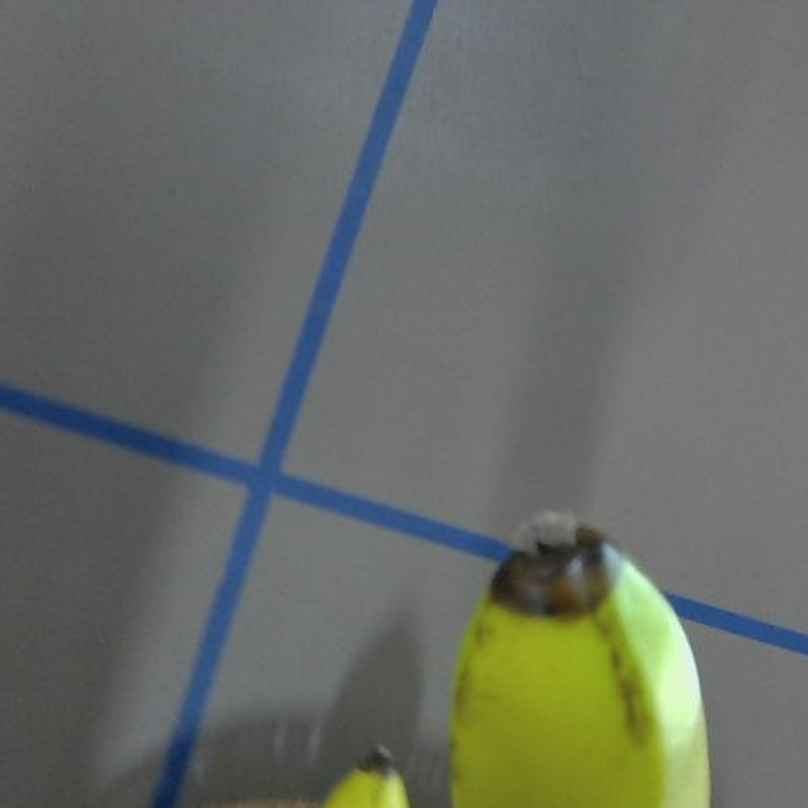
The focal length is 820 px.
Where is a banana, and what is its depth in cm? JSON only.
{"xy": [578, 720], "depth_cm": 10.4}
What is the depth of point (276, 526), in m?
0.362
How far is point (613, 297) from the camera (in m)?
0.393
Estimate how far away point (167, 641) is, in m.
0.354
